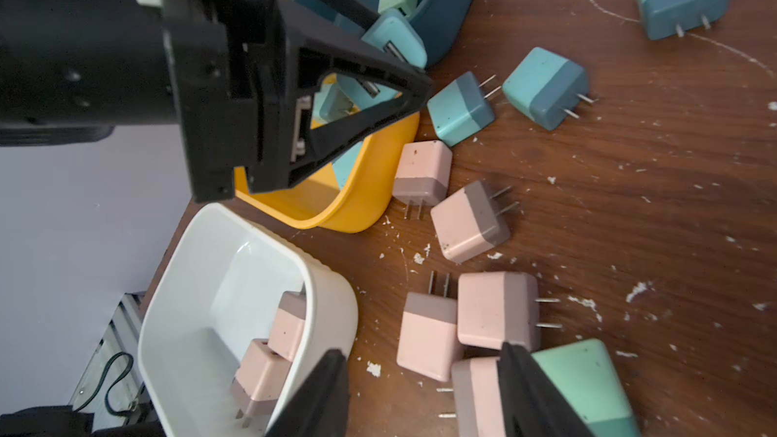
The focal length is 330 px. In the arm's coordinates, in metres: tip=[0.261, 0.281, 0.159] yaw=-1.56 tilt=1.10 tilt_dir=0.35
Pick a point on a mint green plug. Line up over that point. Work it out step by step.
Mint green plug: pixel (588, 378)
Going straight down, the gripper lands at: (542, 379)
Gap right in the image ≈ 0.029 m
Gap up in the image ≈ 0.000 m
Image right, in the arm's axes = (cos(yaw), sin(yaw)) = (cos(-1.56), sin(-1.56)) = (0.011, -1.000)
Image up, in the arm's axes = (-sin(yaw), cos(yaw)) = (1.000, 0.011)
Move = gap right × image right + gap up × image up = 0.029 × (0.011, -1.000) + 0.000 × (1.000, 0.011) = (0.000, -0.029) m
Goal = tip + move = (0.261, 0.281) + (0.000, -0.029) = (0.261, 0.252) m
Length of the move = √(0.000² + (-0.029)²) = 0.029 m
Already lined up (within 0.02 m)? 0.029 ≥ 0.02, so no
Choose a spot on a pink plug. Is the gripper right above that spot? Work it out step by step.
Pink plug: pixel (479, 403)
Going straight down, the gripper lands at: (542, 379)
Gap right in the image ≈ -0.030 m
Gap up in the image ≈ -0.012 m
Image right, in the arm's axes = (cos(yaw), sin(yaw)) = (cos(-1.56), sin(-1.56)) = (0.011, -1.000)
Image up, in the arm's axes = (-sin(yaw), cos(yaw)) = (1.000, 0.011)
Move = gap right × image right + gap up × image up = -0.030 × (0.011, -1.000) + (-0.012) × (1.000, 0.011) = (-0.012, 0.030) m
Goal = tip + move = (0.261, 0.281) + (-0.012, 0.030) = (0.249, 0.311) m
Length of the move = √((-0.012)² + 0.030²) = 0.032 m
Lined up (within 0.02 m)? 0.032 ≥ 0.02, so no
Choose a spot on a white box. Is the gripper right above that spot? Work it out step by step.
White box: pixel (334, 307)
Going straight down, the gripper lands at: (542, 379)
Gap right in the image ≈ -0.136 m
Gap up in the image ≈ 0.044 m
Image right, in the arm's axes = (cos(yaw), sin(yaw)) = (cos(-1.56), sin(-1.56)) = (0.011, -1.000)
Image up, in the arm's axes = (-sin(yaw), cos(yaw)) = (1.000, 0.011)
Move = gap right × image right + gap up × image up = -0.136 × (0.011, -1.000) + 0.044 × (1.000, 0.011) = (0.043, 0.136) m
Goal = tip + move = (0.261, 0.281) + (0.043, 0.136) = (0.304, 0.417) m
Length of the move = √(0.043² + 0.136²) = 0.143 m
Lined up (within 0.02 m)? 0.143 ≥ 0.02, so no
